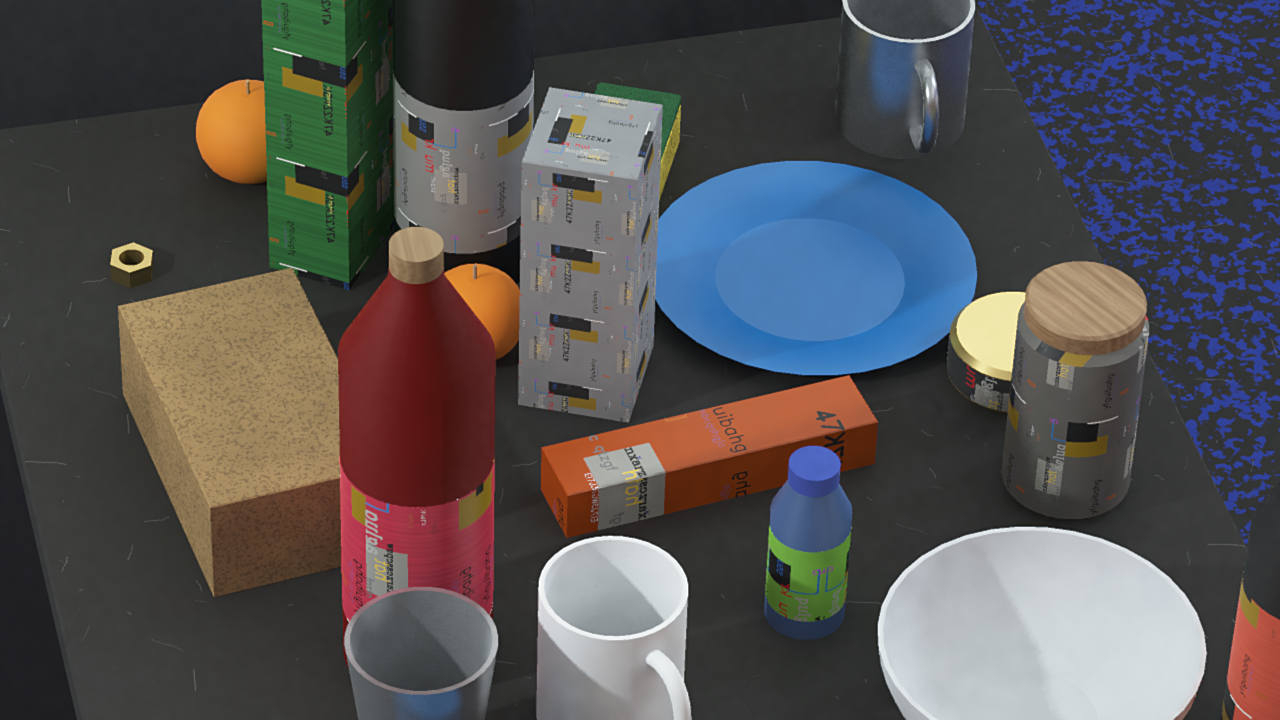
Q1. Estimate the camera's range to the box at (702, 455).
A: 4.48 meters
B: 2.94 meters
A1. B

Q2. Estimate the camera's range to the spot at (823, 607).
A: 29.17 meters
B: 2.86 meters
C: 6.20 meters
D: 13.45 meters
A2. B

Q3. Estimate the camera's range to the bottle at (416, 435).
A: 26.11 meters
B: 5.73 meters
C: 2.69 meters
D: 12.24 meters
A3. C

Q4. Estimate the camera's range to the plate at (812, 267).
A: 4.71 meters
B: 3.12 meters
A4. B

